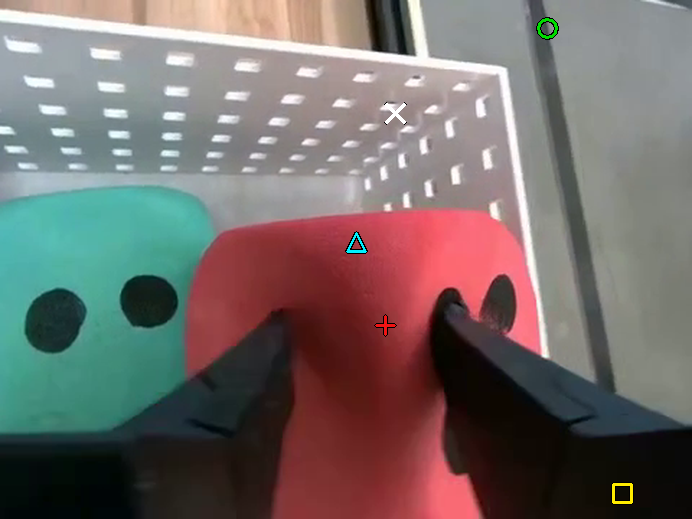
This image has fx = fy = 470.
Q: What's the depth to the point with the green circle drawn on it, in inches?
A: 64.8 inches
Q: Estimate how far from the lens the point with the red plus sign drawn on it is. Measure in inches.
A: 3.6 inches
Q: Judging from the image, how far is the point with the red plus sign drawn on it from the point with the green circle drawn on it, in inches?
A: 74.3 inches
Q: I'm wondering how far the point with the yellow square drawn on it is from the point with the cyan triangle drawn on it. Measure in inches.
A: 2.3 inches
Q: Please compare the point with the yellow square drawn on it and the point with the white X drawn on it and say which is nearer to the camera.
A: the point with the yellow square drawn on it
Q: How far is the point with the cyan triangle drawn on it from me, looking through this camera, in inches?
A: 3.7 inches
